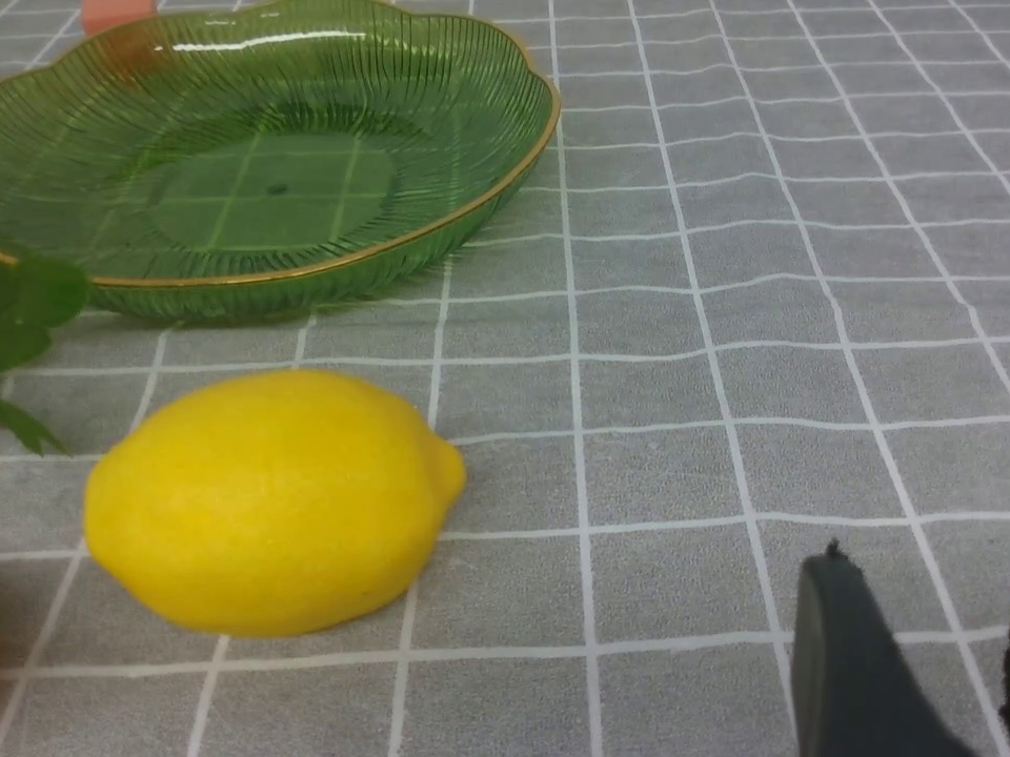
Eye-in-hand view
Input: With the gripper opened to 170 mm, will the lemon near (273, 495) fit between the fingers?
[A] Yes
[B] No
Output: [A]
